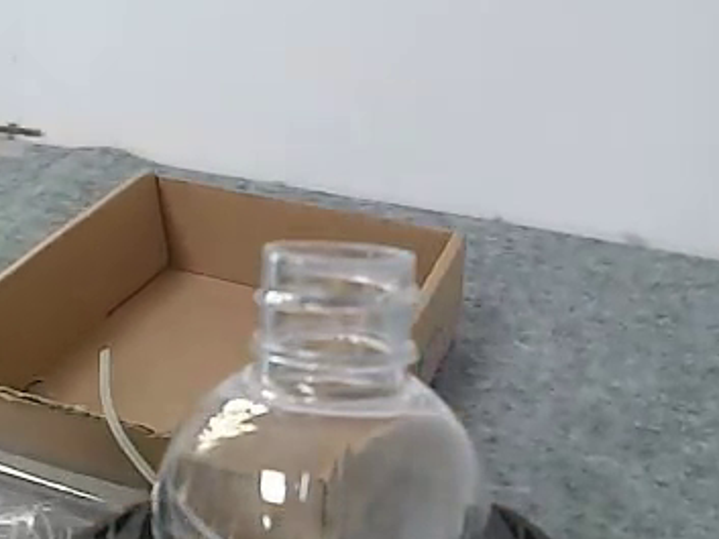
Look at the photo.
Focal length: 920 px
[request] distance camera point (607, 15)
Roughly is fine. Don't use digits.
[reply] four hundred twenty-seven millimetres
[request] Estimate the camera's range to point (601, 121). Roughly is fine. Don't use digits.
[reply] four hundred fifty-two millimetres
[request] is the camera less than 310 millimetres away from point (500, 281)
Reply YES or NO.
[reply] NO
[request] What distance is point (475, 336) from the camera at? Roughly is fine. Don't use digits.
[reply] four hundred four millimetres
